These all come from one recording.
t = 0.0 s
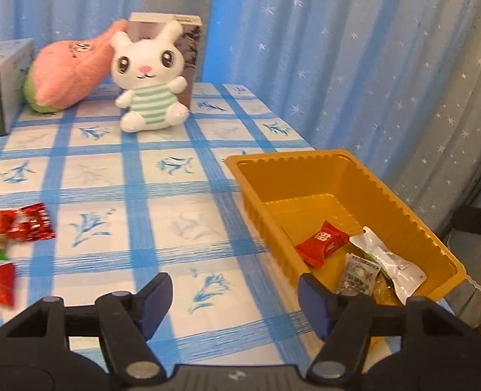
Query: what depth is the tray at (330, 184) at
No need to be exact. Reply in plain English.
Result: The tray at (330, 184) lies at roughly 20 in from the camera.
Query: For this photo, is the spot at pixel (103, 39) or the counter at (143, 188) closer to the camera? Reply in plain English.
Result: Of the two, the spot at pixel (103, 39) and the counter at (143, 188), the one nearest the camera is the counter at (143, 188).
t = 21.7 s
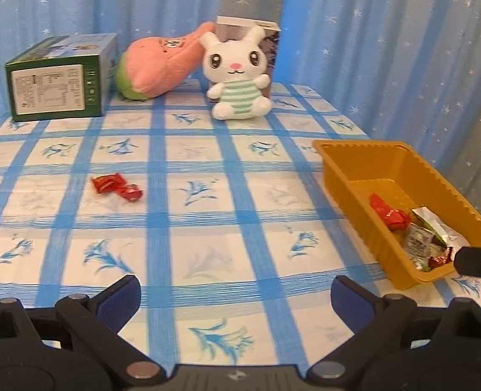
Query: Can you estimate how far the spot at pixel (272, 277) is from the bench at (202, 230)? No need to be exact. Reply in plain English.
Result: The Euclidean distance from the bench at (202, 230) to the spot at pixel (272, 277) measures 4 in.
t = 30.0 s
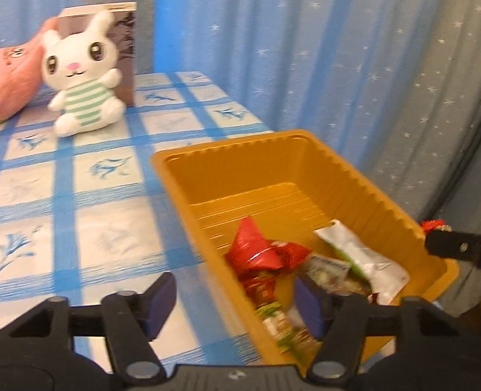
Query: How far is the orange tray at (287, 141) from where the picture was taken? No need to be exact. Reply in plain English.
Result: The orange tray at (287, 141) has a depth from the camera of 16 in.
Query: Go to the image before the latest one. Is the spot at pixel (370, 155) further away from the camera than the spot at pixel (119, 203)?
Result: Yes.
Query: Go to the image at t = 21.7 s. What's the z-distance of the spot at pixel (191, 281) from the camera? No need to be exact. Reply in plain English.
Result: From the lens, the spot at pixel (191, 281) is about 13 in away.
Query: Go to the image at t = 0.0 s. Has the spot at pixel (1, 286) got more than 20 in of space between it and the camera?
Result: No.
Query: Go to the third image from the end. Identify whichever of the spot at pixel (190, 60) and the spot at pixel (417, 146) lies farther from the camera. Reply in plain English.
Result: Comparing the spot at pixel (190, 60) with the spot at pixel (417, 146), the object at greater depth is the spot at pixel (417, 146).
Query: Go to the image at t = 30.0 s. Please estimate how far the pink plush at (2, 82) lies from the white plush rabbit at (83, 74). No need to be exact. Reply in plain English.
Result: The distance from the pink plush at (2, 82) to the white plush rabbit at (83, 74) is 7 in.
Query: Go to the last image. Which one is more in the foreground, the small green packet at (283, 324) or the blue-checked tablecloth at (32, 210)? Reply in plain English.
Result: Between the small green packet at (283, 324) and the blue-checked tablecloth at (32, 210), the one that comes first in depth is the small green packet.
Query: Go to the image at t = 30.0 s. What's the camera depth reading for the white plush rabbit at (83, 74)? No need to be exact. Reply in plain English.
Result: The depth of the white plush rabbit at (83, 74) is 16 in.
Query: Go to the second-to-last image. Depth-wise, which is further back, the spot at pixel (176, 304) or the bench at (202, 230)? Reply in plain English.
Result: Seen from the camera, of the spot at pixel (176, 304) and the bench at (202, 230) the further one is the bench at (202, 230).
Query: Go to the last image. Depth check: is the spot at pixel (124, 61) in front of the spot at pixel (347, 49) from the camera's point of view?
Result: Yes.
